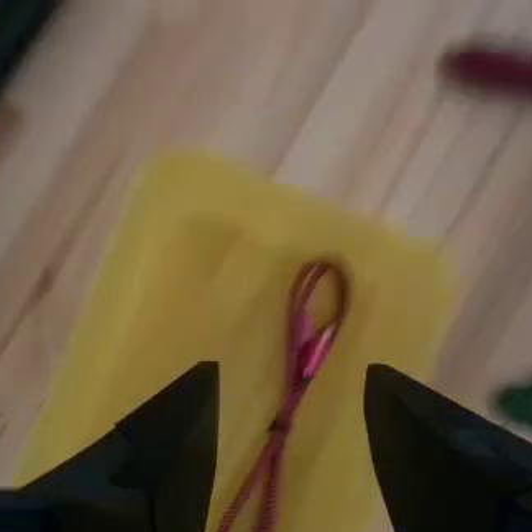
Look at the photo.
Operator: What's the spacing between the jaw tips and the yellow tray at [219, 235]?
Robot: Something like 16.8 centimetres.
